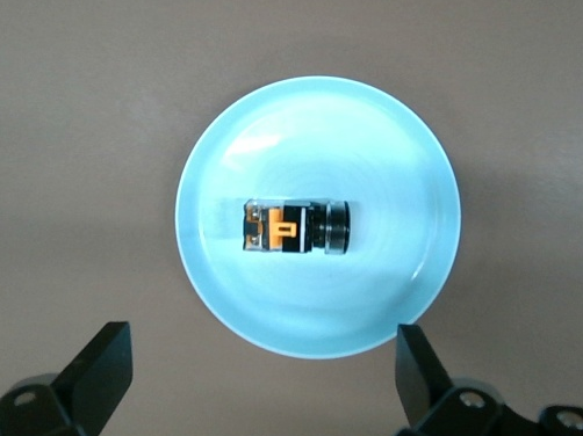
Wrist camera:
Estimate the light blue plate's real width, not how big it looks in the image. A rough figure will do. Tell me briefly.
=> roughly 18 centimetres
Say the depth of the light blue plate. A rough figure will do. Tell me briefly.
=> Roughly 30 centimetres from the viewpoint.
